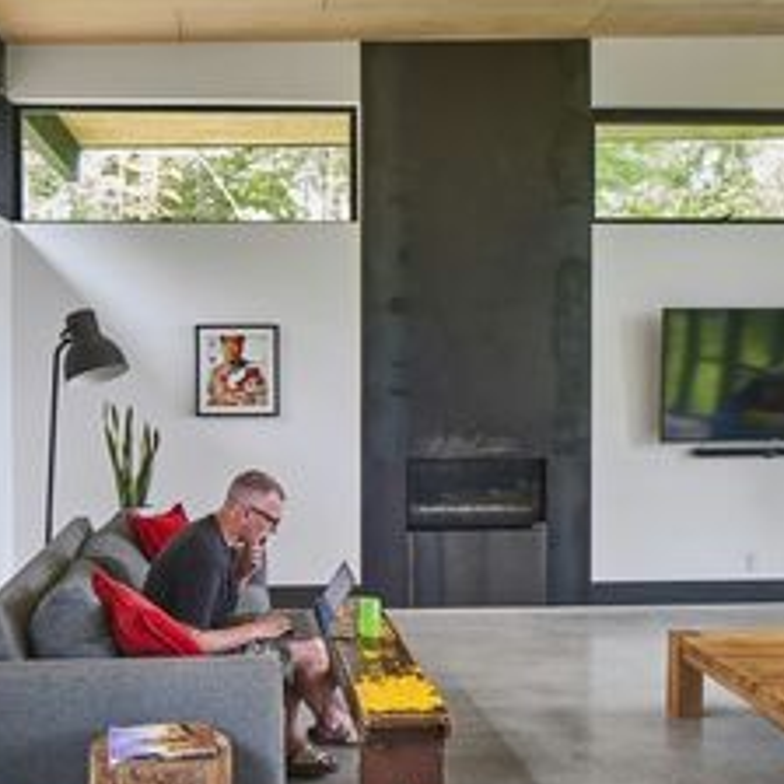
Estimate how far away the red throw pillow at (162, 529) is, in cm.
520.3
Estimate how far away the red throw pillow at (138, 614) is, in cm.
339.8
